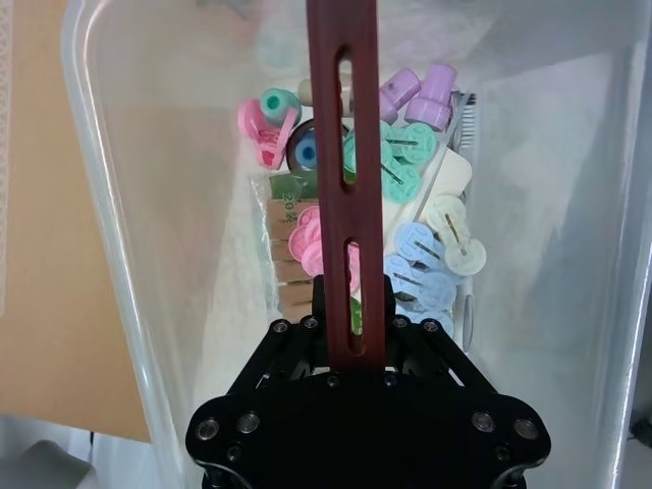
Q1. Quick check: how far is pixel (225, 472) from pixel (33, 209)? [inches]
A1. 17.3 inches

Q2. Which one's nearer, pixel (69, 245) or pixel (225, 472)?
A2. pixel (225, 472)

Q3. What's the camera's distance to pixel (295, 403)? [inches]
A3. 4.5 inches

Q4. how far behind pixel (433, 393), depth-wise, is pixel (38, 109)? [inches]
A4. 10.9 inches

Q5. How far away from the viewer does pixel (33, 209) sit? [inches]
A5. 16.6 inches

